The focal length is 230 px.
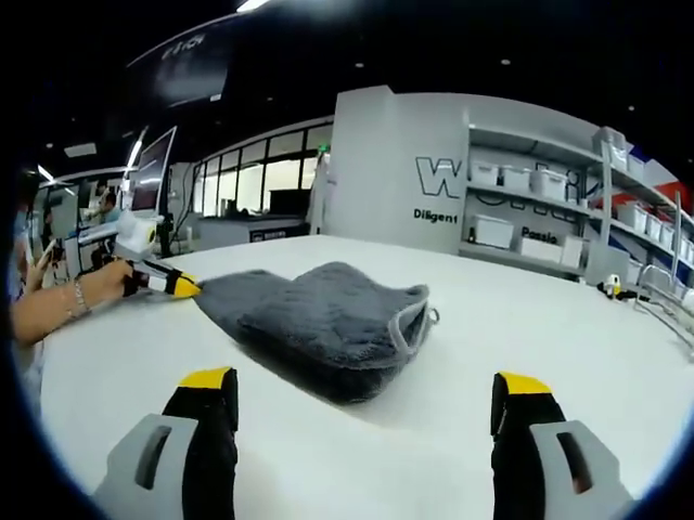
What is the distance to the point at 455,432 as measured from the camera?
0.433ft

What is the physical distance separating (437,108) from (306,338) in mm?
2987

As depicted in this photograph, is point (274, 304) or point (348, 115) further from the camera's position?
point (348, 115)

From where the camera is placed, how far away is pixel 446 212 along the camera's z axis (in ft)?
7.993

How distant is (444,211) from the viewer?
2.442m

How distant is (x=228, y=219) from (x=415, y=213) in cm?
217.1

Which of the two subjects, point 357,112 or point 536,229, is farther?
point 357,112

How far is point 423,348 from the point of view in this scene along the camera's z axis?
0.830 feet

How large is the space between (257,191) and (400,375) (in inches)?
192.71

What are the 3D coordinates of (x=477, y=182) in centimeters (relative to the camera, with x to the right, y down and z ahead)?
(109.1, -81.7, 182.1)

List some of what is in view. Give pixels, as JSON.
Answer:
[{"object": "towel", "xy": [315, 320]}]

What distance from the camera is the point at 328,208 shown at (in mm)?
2850

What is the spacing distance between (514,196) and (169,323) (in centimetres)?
280.1

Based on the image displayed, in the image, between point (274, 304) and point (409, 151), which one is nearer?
point (274, 304)

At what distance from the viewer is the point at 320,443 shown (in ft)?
0.401

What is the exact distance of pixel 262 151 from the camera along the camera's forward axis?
400.0 cm

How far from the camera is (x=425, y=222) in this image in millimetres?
2562

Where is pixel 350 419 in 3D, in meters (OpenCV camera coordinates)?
(-0.007, 0.113, 0.148)
